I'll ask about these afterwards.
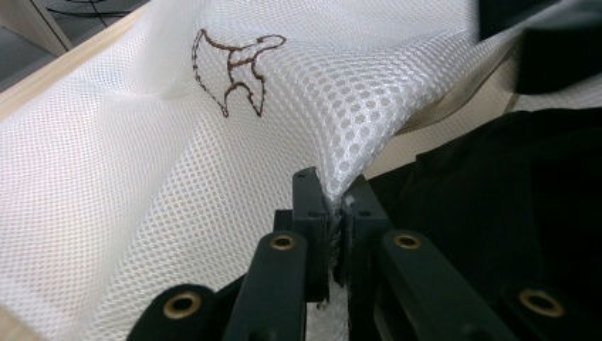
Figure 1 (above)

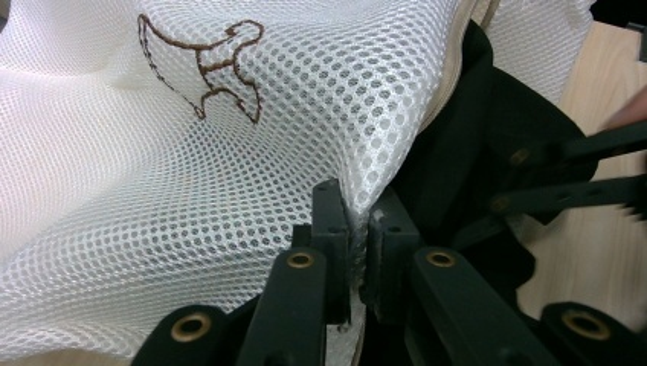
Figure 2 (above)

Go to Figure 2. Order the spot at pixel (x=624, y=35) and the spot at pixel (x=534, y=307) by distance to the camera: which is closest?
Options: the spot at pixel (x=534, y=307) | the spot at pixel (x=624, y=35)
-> the spot at pixel (x=534, y=307)
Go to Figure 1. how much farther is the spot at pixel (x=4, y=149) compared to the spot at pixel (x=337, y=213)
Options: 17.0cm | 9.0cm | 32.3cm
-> 17.0cm
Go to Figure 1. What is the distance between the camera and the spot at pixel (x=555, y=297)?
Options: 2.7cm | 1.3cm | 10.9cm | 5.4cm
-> 5.4cm
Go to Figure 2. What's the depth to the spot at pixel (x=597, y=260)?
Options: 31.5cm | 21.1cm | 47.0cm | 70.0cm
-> 21.1cm
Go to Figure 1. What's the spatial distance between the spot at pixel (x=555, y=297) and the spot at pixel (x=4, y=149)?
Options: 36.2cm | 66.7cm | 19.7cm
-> 36.2cm
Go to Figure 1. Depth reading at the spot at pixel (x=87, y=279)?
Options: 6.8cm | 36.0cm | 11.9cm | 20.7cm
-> 20.7cm
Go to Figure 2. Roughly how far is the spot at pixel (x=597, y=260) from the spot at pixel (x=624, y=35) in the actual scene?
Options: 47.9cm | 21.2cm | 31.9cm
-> 21.2cm
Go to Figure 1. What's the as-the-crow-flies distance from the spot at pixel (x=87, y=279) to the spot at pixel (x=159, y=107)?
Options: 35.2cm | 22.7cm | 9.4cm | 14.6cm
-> 14.6cm
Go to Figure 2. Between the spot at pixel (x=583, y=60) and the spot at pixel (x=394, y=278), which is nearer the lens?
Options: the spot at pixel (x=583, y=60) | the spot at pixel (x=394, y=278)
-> the spot at pixel (x=394, y=278)
